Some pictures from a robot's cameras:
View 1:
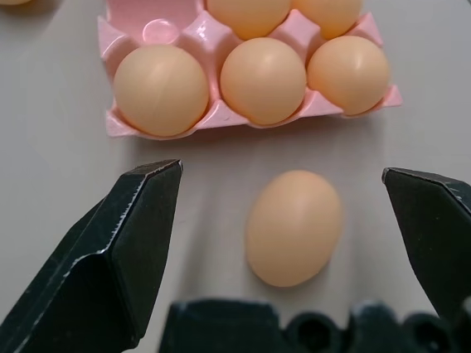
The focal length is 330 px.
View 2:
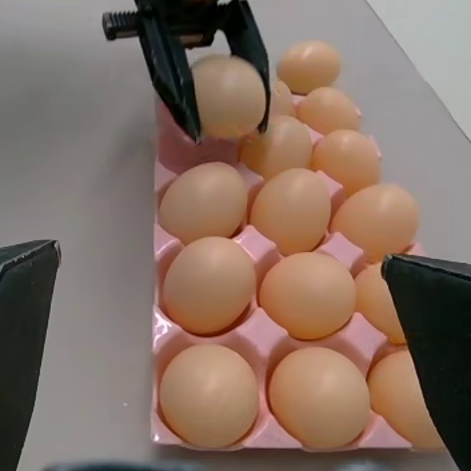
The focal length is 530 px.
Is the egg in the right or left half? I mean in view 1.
Left.
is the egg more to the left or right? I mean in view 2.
Right.
